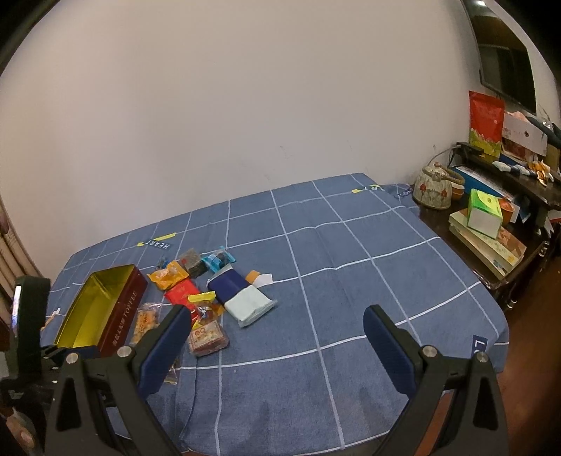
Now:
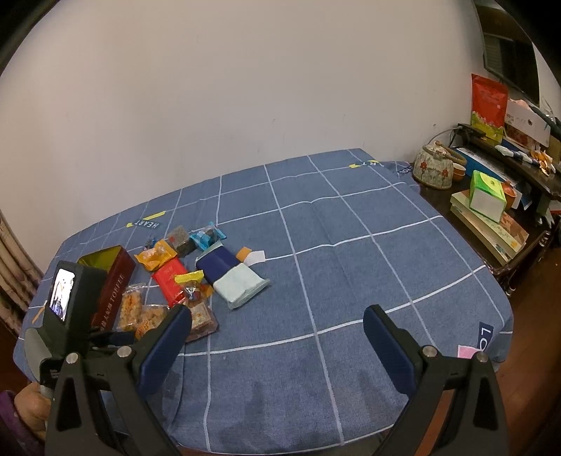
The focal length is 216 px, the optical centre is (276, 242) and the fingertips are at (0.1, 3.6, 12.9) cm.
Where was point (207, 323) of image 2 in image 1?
[219, 339]
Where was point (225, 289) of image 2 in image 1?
[235, 308]
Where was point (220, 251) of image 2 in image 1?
[230, 274]
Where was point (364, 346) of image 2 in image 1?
[363, 360]
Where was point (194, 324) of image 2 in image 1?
[207, 340]
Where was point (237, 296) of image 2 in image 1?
[247, 316]
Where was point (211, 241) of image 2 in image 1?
[222, 264]
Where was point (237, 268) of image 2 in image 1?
[247, 290]
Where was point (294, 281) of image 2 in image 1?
[299, 302]
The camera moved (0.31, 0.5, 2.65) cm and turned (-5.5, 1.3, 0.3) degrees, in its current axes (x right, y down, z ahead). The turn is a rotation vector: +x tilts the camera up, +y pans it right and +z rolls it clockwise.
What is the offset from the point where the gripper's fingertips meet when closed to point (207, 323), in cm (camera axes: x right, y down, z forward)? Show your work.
Match in image 1: (219, 339)
Lens distortion: too large to triangulate
Estimated depth ≈ 23.1 cm
Right of the camera ≈ -8.0 cm
Down from the camera ≈ 9.4 cm
Offset = (right, down, depth) - fingertips = (-8.0, 9.4, 23.1) - (0.1, 3.6, 12.9) = (-8.1, 5.8, 10.2) cm
Would closing now pinch that exact spot? no
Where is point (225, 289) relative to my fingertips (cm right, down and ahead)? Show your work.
Match in image 1: (235, 308)
Lens distortion: small
Corrected for the turn = (235, 308) rotated by (5.5, -1.3, -0.3) degrees = (231, 286)
Shift in x = 231 - 225 = 6 px, too small to triangulate
Estimated depth ≈ 27.1 cm
Right of the camera ≈ -6.7 cm
Down from the camera ≈ 6.1 cm
Offset = (right, down, depth) - fingertips = (-6.7, 6.1, 27.1) - (0.1, 3.6, 12.9) = (-6.8, 2.5, 14.2) cm
Would closing now pinch that exact spot? no
